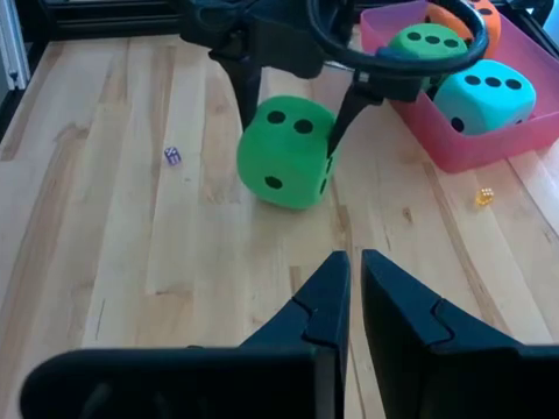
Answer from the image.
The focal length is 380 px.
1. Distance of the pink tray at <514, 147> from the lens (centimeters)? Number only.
43
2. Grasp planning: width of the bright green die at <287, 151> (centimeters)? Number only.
8
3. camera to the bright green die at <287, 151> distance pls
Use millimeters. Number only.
329
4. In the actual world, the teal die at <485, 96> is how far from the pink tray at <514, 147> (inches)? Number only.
3
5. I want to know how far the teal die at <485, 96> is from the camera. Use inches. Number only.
15
